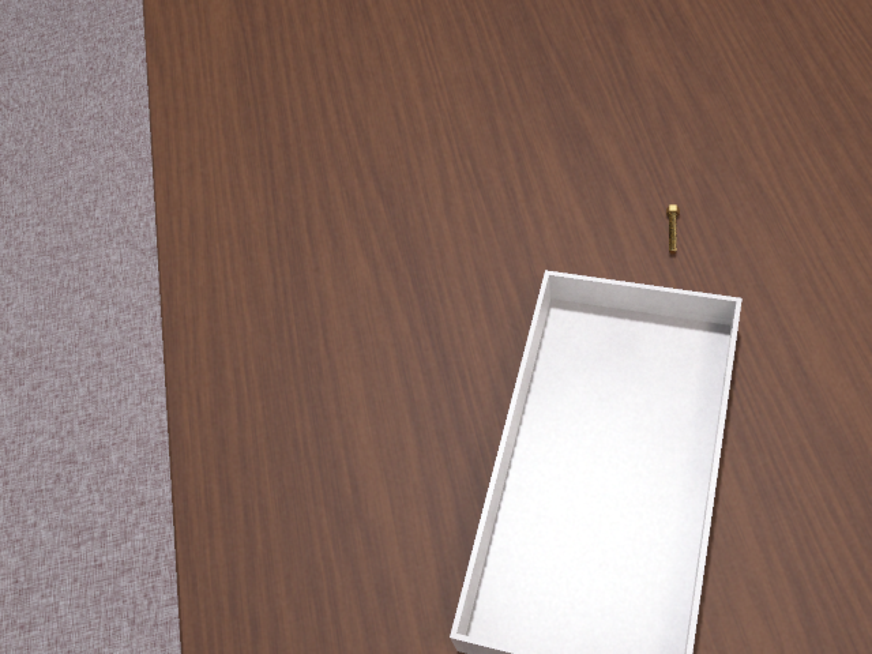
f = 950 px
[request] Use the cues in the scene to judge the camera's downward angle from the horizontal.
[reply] 58 deg
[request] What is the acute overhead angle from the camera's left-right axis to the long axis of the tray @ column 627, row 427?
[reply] 74 deg
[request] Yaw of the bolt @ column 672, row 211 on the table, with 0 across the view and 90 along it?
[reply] 83 deg
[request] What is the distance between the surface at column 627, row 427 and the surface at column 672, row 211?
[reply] 129 mm
